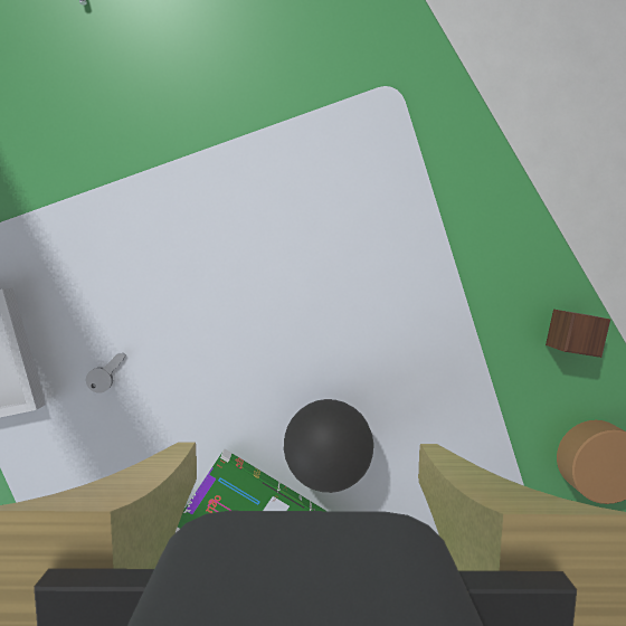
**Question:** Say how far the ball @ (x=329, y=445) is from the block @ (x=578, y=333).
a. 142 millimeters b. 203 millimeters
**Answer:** b

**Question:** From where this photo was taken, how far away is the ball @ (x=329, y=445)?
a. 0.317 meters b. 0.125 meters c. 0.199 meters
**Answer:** a

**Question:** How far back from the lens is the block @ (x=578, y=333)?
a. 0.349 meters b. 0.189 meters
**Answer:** a

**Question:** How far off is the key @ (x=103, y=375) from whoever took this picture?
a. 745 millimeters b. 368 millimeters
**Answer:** b

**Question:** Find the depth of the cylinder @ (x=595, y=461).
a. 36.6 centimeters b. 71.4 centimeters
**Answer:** a

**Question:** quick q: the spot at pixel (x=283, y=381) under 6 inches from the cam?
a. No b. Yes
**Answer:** a

